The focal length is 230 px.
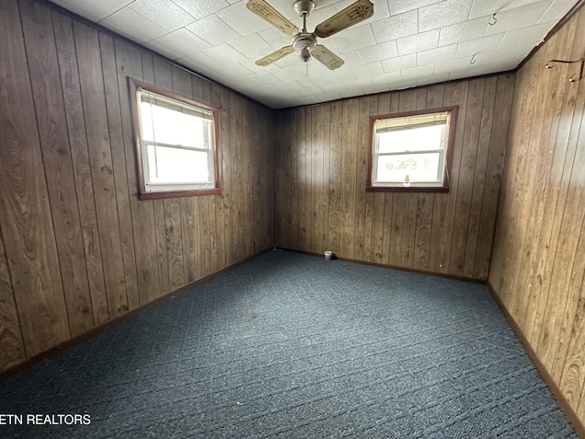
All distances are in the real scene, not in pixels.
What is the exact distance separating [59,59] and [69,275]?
1.50 m

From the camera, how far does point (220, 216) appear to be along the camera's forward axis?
3.00m

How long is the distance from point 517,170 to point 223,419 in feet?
9.96

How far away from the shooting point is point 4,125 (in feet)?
4.44

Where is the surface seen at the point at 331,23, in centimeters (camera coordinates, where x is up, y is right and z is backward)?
(113, 22, -134)

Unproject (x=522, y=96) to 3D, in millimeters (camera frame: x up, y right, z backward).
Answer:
(1158, 2162, -2186)

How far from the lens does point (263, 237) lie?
154 inches

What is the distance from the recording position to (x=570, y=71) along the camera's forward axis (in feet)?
4.81

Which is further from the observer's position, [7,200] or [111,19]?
[111,19]

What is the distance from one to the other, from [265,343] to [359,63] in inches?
105

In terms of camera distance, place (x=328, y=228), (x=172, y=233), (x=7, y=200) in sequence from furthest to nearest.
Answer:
(x=328, y=228), (x=172, y=233), (x=7, y=200)

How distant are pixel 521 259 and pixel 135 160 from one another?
340cm

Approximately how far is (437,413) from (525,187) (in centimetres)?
193

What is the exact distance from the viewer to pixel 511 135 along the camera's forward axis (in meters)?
2.39

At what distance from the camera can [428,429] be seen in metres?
1.14

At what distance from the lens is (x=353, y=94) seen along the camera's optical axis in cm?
309

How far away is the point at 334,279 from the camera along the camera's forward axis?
9.50 ft

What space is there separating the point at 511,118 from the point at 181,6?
3.17m

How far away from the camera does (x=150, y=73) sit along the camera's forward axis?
6.86 ft

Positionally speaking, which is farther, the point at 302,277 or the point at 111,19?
the point at 302,277

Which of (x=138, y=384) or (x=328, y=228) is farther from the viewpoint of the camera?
(x=328, y=228)

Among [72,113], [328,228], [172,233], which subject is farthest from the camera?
[328,228]

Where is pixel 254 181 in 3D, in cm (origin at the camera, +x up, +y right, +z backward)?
(58, -59, -356)
